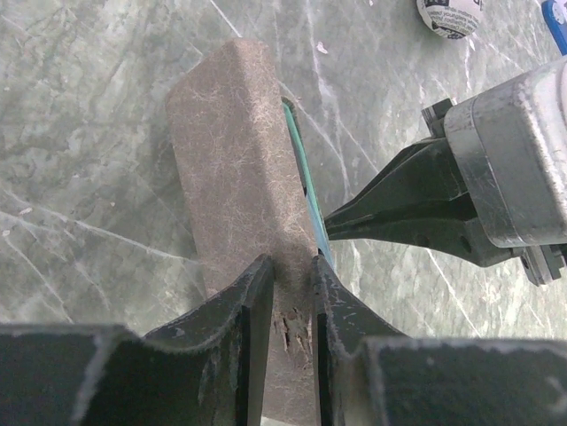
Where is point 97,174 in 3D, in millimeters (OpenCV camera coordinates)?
(-93, -19, 196)

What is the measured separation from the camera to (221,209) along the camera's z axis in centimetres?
17.1

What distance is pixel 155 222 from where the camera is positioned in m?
0.21

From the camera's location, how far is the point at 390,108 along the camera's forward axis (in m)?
0.30

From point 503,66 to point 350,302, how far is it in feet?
1.37

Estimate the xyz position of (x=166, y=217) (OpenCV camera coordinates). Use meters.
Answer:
(-0.062, 0.003, 0.209)

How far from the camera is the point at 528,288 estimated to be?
35.8 centimetres

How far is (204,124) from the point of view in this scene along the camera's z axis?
0.17 metres

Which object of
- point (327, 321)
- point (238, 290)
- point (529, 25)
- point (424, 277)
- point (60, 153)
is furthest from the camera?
point (529, 25)

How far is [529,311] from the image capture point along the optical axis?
0.35 metres

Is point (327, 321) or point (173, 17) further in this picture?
point (173, 17)

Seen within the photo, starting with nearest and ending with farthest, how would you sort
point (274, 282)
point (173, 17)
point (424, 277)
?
point (274, 282) → point (173, 17) → point (424, 277)

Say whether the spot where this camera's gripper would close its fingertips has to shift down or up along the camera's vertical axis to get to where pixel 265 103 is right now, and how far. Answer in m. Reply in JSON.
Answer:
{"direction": "up", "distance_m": 0.062}

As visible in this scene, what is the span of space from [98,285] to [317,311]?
0.14 meters

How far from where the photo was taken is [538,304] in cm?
36.3

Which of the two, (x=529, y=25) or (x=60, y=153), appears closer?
(x=60, y=153)

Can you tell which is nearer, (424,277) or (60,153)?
(60,153)

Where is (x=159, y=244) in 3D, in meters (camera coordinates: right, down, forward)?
(-0.065, 0.017, 0.205)

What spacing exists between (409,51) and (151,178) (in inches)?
9.72

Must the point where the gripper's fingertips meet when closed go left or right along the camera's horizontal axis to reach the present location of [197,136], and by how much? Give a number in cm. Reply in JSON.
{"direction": "left", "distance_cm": 4.2}

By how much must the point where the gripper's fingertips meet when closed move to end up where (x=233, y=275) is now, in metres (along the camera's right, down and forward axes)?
(-0.025, 0.010, 0.024)

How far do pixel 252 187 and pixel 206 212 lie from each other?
0.04m

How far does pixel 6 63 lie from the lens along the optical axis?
18.5 cm

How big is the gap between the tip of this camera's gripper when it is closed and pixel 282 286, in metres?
0.01

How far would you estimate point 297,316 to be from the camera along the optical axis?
14.5 centimetres

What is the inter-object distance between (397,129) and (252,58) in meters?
0.18

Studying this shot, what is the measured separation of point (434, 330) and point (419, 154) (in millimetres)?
181
